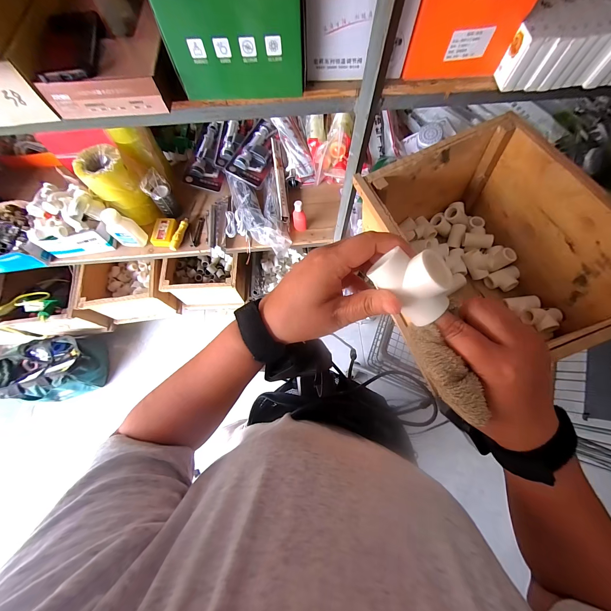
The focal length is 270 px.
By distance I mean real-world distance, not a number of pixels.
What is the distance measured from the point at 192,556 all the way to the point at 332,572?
0.259 feet

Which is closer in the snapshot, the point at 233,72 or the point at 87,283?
the point at 233,72

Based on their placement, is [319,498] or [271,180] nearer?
[319,498]

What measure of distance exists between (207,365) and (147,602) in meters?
0.14

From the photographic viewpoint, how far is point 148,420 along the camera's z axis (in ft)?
0.80

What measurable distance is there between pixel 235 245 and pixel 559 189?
823 millimetres

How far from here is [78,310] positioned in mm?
1064

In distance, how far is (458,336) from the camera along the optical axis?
192 millimetres

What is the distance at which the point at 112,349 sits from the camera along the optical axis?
1347mm

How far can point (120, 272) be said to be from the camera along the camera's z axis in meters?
1.29

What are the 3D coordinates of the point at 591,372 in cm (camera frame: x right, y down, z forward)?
(78.0, 18.4, 73.2)

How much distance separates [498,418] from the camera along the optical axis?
0.19 meters

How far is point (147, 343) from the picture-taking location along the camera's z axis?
1412 millimetres

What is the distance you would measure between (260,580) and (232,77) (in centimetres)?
65.5

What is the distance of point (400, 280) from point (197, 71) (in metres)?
0.50

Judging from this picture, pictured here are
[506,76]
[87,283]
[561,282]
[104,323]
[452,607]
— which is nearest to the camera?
[452,607]

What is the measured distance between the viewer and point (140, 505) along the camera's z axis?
182mm

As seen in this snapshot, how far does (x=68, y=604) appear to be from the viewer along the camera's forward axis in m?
0.12

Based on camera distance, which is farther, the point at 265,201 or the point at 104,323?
the point at 104,323

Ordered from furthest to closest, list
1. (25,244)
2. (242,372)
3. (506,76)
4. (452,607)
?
(25,244)
(506,76)
(242,372)
(452,607)

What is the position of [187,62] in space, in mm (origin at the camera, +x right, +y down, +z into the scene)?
(-183, -378, 417)

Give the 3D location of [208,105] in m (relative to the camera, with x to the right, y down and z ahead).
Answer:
(-0.171, -0.352, 0.472)

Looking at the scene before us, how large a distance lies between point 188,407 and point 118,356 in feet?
4.60
